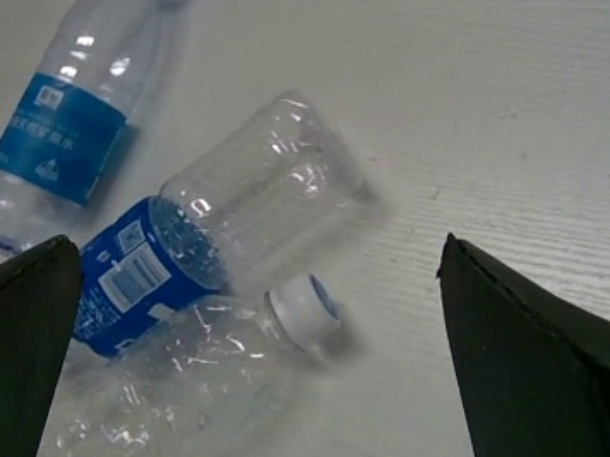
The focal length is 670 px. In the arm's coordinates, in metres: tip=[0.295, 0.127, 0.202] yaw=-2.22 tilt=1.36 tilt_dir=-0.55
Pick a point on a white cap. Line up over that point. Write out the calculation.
White cap: at (300, 303)
Going straight down, the gripper lands at: (447, 378)
Offset right in the image ~ -0.054 m
Offset up in the image ~ 0.030 m
Image right, in the arm's axes = (cos(yaw), sin(yaw)) = (cos(-2.22), sin(-2.22)) = (-0.605, -0.797)
Image up, in the arm's axes = (-sin(yaw), cos(yaw)) = (0.797, -0.605)
Move = offset right * image right + offset up * image up = -0.054 * (-0.605, -0.797) + 0.030 * (0.797, -0.605) = (0.057, 0.025) m
New position = tip + move = (0.295, 0.127) + (0.057, 0.025) = (0.352, 0.152) m
Distance to move = sqrt(0.057**2 + 0.025**2) = 0.062 m
Lined up before the move (within 0.02 m)? 0.062 >= 0.02, so no
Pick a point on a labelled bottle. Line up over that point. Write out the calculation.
Labelled bottle: at (88, 89)
Going straight down, the gripper lands at: (447, 378)
Offset right in the image ~ -0.190 m
Offset up in the image ~ 0.174 m
Image right, in the arm's axes = (cos(yaw), sin(yaw)) = (cos(-2.22), sin(-2.22)) = (-0.605, -0.797)
Image up, in the arm's axes = (-sin(yaw), cos(yaw)) = (0.797, -0.605)
Move = offset right * image right + offset up * image up = -0.190 * (-0.605, -0.797) + 0.174 * (0.797, -0.605) = (0.254, 0.046) m
New position = tip + move = (0.295, 0.127) + (0.254, 0.046) = (0.549, 0.173) m
Distance to move = sqrt(0.254**2 + 0.046**2) = 0.258 m
Lined up before the move (within 0.02 m)? 0.258 >= 0.02, so no
